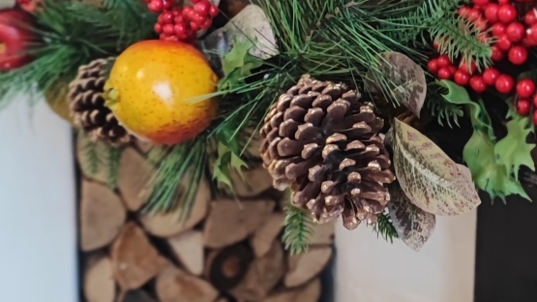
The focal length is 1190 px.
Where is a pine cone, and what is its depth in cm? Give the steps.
Location: (329, 151)
Opposite edges: (290, 89), (370, 221)
Apparent span = √((370 - 290)² + (221 - 89)²) = 154 px
Real span ≈ 7.9 cm
Distance = focal length × real span / apparent span = 1190 × 7.9 / 154 = 61.0 cm
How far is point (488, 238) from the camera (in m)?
0.797
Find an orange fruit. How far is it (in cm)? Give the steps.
Location: (163, 91)
Opposite edges: (111, 69), (215, 114)
Apparent span = √((215 - 111)² + (114 - 69)²) = 113 px
Real span ≈ 6.6 cm
Distance = focal length × real span / apparent span = 1190 × 6.6 / 113 = 69.5 cm
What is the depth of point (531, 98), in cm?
59.9
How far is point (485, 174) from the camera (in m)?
0.613
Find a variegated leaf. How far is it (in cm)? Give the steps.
Location: (431, 174)
Opposite edges: (394, 120), (465, 211)
Apparent span = √((465 - 394)² + (211 - 120)²) = 115 px
Real span ≈ 5.8 cm
Distance = focal length × real span / apparent span = 1190 × 5.8 / 115 = 60.0 cm
